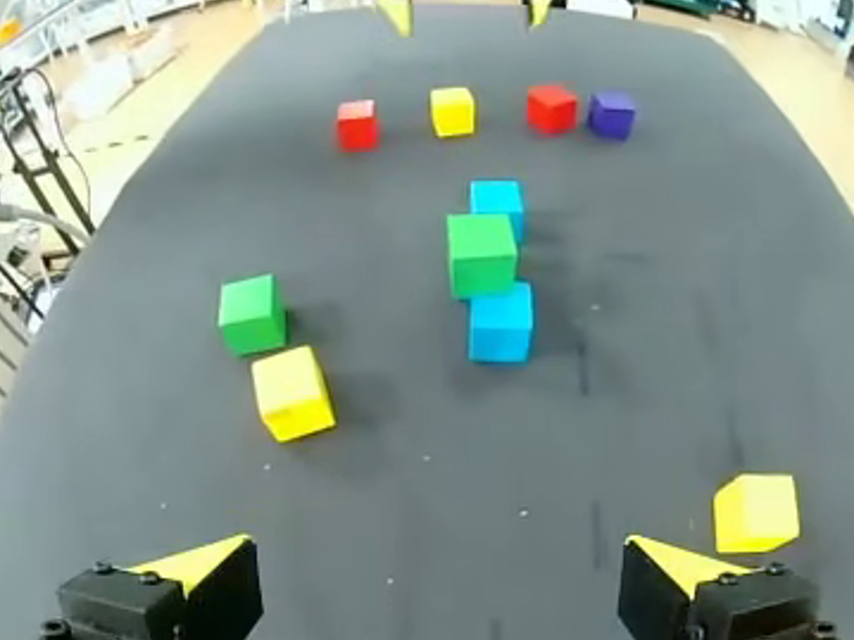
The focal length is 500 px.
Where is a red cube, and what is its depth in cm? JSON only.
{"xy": [550, 105], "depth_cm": 36.0}
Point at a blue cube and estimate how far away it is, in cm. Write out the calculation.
Position in the image: (498, 315)
Endpoints: (501, 293), (501, 362)
Size in pixels = 362 - 293 = 69 px
Actual size: about 3.6 cm
Distance from the camera = focal length * actual size / size in pixels = 500 * 3.6 / 69 = 26.1 cm
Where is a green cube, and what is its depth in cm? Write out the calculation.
Position in the image: (481, 241)
Endpoints: (482, 215), (482, 293)
Size in pixels = 293 - 215 = 78 px
Actual size: about 3.8 cm
Distance from the camera = focal length * actual size / size in pixels = 500 * 3.8 / 78 = 24.4 cm
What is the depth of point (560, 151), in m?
0.371
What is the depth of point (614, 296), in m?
0.288
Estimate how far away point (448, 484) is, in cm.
22.8
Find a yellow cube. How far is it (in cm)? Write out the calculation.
Position in the image: (286, 379)
Endpoints: (278, 356), (304, 435)
Size in pixels = sqrt((304 - 278)^2 + (435 - 356)^2) = 83 px
Actual size: about 4.0 cm
Distance from the camera = focal length * actual size / size in pixels = 500 * 4.0 / 83 = 24.1 cm
